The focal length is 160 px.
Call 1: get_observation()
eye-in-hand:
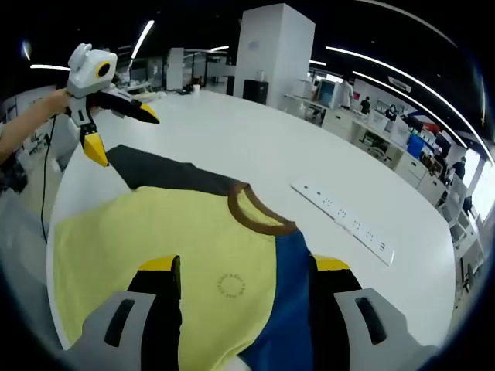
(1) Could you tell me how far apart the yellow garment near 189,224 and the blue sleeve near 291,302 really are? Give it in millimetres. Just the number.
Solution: 190
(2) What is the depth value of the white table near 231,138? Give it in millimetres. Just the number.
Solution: 525
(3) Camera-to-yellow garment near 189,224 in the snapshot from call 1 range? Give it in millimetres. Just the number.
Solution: 247
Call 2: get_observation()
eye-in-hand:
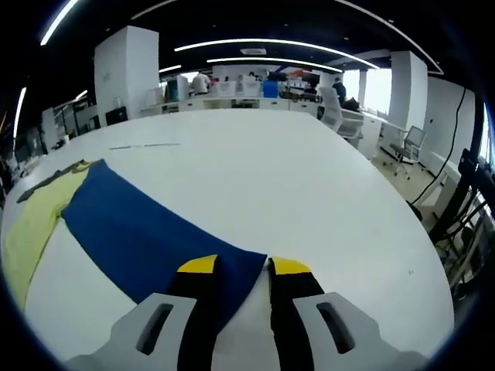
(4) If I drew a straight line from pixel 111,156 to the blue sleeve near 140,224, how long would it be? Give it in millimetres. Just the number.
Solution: 344
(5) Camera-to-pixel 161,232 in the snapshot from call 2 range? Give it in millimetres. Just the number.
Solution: 139
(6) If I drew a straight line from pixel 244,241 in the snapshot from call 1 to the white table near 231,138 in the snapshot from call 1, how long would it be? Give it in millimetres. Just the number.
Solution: 379
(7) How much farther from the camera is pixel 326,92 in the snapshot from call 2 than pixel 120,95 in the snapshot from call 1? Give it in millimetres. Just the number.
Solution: 1400
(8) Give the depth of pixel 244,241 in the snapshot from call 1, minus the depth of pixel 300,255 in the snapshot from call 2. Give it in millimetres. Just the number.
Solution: 115
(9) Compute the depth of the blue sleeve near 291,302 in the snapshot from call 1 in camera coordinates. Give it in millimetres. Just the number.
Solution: 164
